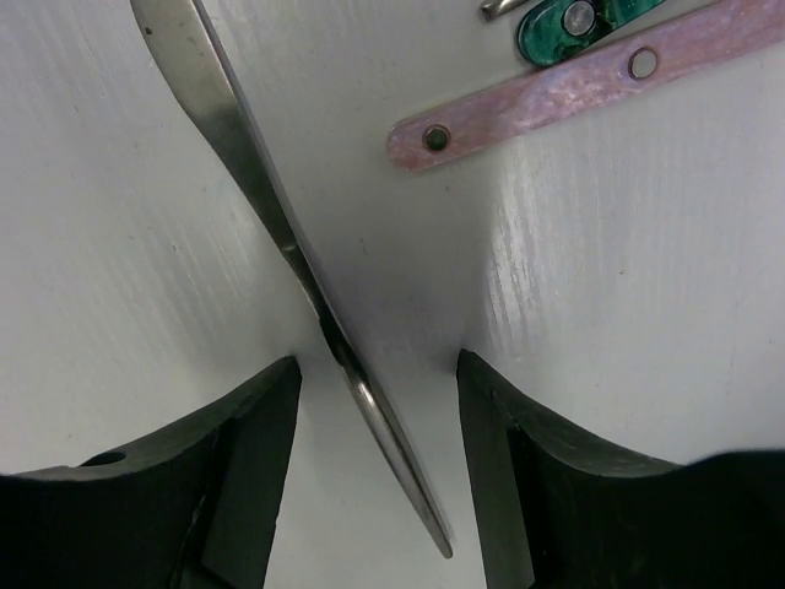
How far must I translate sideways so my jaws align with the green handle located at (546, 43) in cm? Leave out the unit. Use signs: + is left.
-3.8
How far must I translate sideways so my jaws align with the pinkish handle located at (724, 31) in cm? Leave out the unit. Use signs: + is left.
-7.4
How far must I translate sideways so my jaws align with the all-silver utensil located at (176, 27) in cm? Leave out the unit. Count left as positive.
4.3
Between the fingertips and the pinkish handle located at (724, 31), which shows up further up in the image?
the pinkish handle located at (724, 31)
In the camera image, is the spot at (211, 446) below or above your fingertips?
below
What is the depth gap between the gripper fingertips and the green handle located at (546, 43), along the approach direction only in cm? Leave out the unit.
2.7
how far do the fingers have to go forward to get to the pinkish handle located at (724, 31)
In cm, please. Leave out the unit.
2.6
